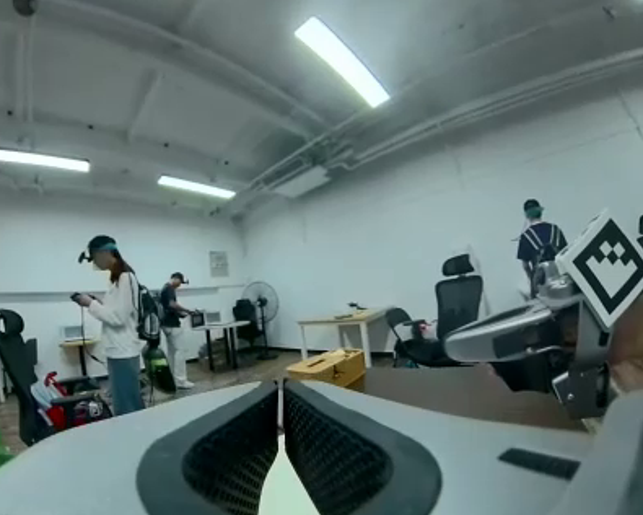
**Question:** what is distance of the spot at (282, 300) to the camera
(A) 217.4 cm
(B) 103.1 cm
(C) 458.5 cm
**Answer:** C

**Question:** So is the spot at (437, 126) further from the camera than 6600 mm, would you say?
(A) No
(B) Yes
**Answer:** A

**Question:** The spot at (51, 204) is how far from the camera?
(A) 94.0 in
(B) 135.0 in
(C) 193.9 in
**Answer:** A

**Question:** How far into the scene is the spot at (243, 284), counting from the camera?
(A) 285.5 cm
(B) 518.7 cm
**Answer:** B

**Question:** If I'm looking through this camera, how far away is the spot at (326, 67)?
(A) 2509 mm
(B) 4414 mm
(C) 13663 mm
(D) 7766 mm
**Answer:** A

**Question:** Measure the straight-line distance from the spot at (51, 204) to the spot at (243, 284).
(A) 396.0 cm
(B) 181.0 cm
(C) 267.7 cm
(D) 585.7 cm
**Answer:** A

